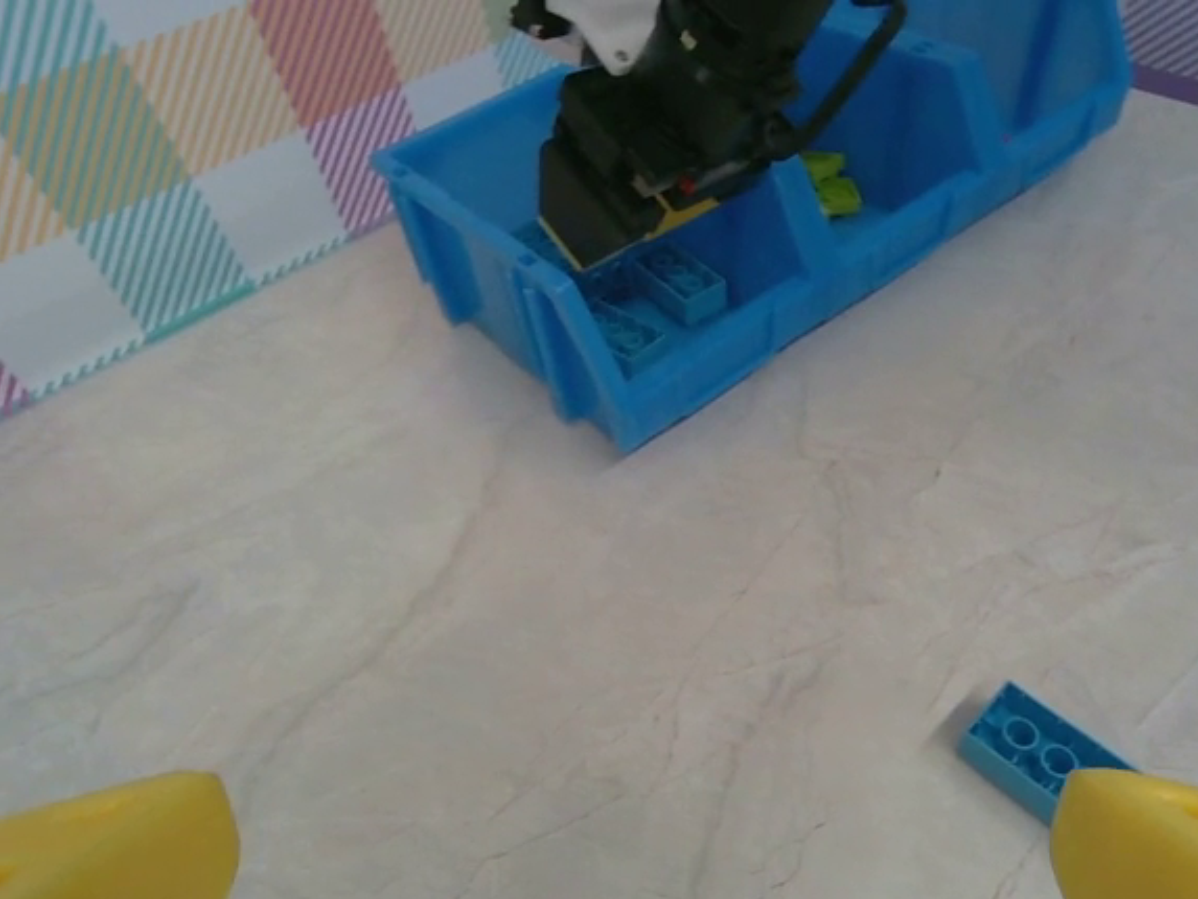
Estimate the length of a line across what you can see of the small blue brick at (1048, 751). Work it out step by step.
Actual size ≈ 3.6 cm
Edges: (1014, 797), (1069, 724)
Apparent size = √((1069 - 1014)² + (797 - 724)²) = 91 px
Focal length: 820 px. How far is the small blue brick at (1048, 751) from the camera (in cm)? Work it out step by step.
Depth = focal length · actual size / apparent size = 820 · 3.6 / 91 = 32.4 cm
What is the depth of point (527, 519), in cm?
44.4
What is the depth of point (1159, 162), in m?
0.593
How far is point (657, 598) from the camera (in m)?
0.403
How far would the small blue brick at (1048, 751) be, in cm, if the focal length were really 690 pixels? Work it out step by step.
Depth = focal length · actual size / apparent size = 690 · 3.6 / 91 = 27.3 cm
